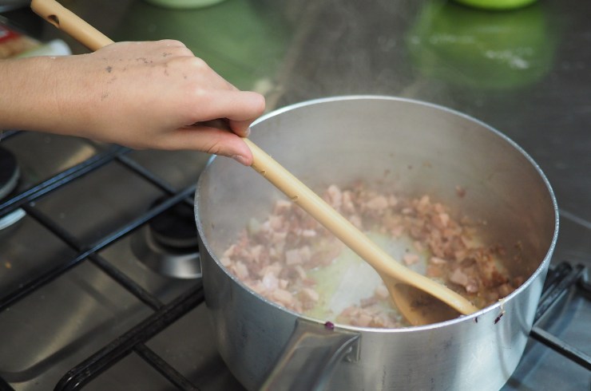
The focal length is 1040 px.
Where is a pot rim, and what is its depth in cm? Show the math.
Pixel: (409, 328)
Endpoints: (195, 197), (556, 232)
Size in pixels = sqrt((556 - 195)**2 + (232 - 197)**2) = 363 px
True size ~ 24.0 cm
Depth = focal length * true size / size in pixels = 1040 * 24.0 / 363 = 68.8 cm
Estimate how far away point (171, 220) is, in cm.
85.5
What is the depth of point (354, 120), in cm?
85.9
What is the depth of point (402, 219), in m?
0.909
